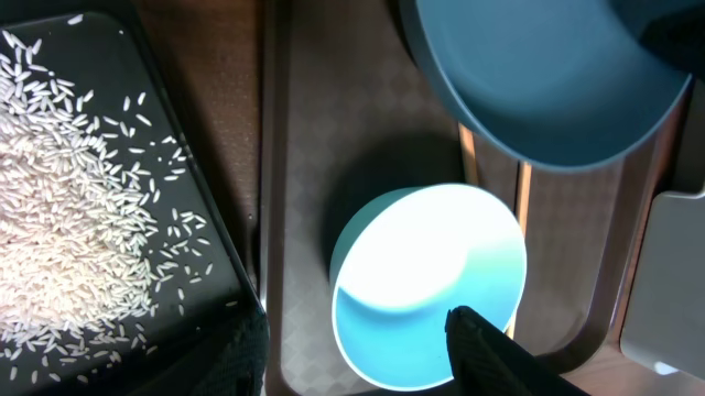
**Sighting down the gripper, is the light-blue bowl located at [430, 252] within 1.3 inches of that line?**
no

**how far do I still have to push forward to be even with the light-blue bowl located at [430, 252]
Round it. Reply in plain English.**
About 5 inches, forward only.

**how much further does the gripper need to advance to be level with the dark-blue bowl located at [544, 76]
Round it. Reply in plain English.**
About 7 inches, forward only.

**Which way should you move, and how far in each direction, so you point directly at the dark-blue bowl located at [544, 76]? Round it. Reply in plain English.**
I'd say 5 inches right and 2 inches up.

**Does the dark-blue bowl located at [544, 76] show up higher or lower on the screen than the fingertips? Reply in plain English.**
In the image, the dark-blue bowl located at [544, 76] appears higher than the fingertips.

